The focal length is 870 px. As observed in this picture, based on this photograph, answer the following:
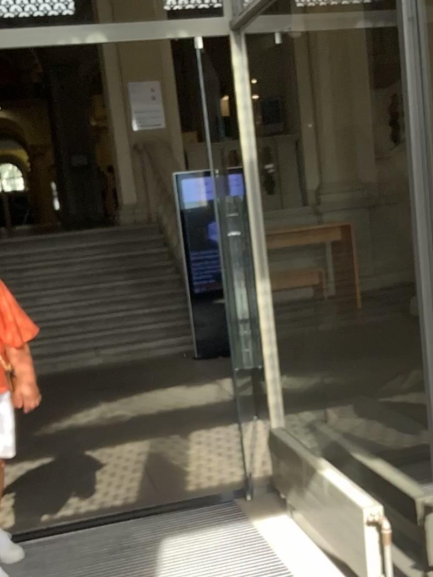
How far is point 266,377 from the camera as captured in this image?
445 centimetres

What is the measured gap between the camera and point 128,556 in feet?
12.6

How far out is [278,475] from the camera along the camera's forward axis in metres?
4.63

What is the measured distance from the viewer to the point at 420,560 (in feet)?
10.5

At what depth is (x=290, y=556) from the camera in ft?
11.6

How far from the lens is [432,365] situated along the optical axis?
233cm

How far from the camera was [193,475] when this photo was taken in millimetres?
4768
